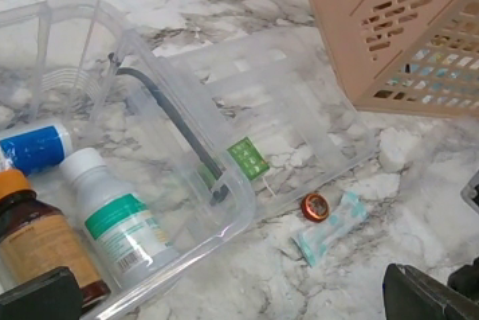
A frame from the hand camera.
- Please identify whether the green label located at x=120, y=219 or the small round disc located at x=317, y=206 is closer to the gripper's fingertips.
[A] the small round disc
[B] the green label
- [B]
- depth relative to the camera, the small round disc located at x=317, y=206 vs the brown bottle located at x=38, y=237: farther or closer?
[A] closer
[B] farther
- [B]
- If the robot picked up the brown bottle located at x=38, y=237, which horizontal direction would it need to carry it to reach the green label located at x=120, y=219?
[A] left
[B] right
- [B]
